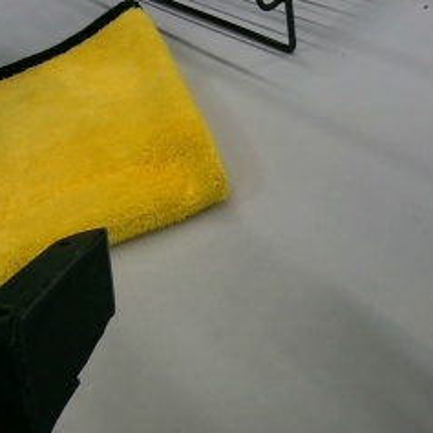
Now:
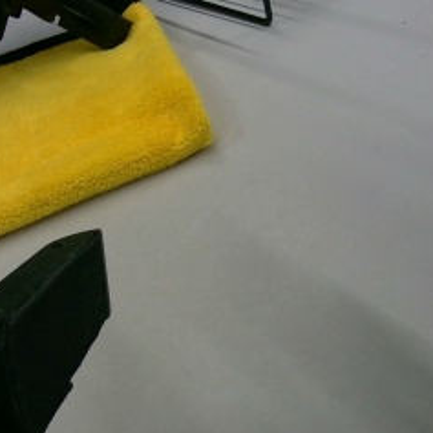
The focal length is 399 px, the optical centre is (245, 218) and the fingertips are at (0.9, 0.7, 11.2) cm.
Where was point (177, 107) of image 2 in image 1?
[188, 155]
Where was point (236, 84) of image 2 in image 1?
[254, 123]
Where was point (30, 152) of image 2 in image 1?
[17, 196]
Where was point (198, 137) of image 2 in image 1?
[211, 193]
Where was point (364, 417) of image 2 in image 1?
out of view
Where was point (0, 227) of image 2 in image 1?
out of view
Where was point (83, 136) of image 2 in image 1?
[79, 181]
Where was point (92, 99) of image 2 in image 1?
[89, 135]
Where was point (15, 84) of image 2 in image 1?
[2, 108]
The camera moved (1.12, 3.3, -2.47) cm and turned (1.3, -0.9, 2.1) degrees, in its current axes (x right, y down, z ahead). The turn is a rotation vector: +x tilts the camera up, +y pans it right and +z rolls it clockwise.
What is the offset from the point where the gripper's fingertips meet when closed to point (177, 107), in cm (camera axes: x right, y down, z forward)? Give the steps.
Match in image 1: (188, 155)
Lens distortion: small
Without the rotation = (188, 155) rotated by (-1.3, 0.9, -2.1) degrees = (192, 166)
Shift in y = 166 - 107 = 59 px
Pixels from centre = 166 - 218 = -52 px
Depth = (focal length * move down - pixels from centre * move ahead) / shift = (399 * 3.3 - (-52) * (-2.47)) / 59 = (1316.7 - 128.44) / 59 = 1188.26 / 59 = 20.1 cm
Right of the camera = (x - centre x) * depth / focal length = (177 - 245) * 20.1 / 399 = -3.4 cm
Down from the camera = (y - centre y) * depth / focal length = (107 - 218) * 20.1 / 399 = -5.6 cm
Offset = (right, down, depth) - fingertips = (-3.4, -5.6, 20.1) - (0.9, 0.7, 11.2) = (-4.3, -6.3, 8.9) cm
Between the fingers? no
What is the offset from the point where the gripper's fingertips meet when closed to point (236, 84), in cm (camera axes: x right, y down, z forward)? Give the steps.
Match in image 1: (254, 123)
Lens distortion: small
Without the rotation = (254, 123) rotated by (-1.3, 0.9, -2.1) degrees = (257, 132)
Shift in y = 132 - 84 = 48 px
Pixels from centre = 132 - 218 = -86 px
Depth = (focal length * move down - pixels from centre * move ahead) / shift = (399 * 3.3 - (-86) * (-2.47)) / 48 = (1316.7 - 212.42) / 48 = 1104.28 / 48 = 23.0 cm
Right of the camera = (x - centre x) * depth / focal length = (236 - 245) * 23.0 / 399 = -0.5 cm
Down from the camera = (y - centre y) * depth / focal length = (84 - 218) * 23.0 / 399 = -7.7 cm
Offset = (right, down, depth) - fingertips = (-0.5, -7.7, 23.0) - (0.9, 0.7, 11.2) = (-1.4, -8.4, 11.8) cm
Between the fingers? no
